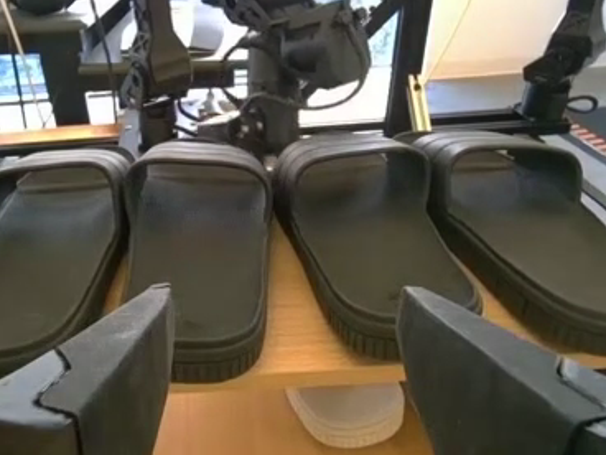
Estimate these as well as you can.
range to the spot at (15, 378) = 6.3 cm.
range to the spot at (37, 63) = 95.5 cm.
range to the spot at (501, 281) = 29.8 cm.
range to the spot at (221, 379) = 25.0 cm.
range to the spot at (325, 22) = 52.9 cm.
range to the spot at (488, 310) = 30.0 cm.
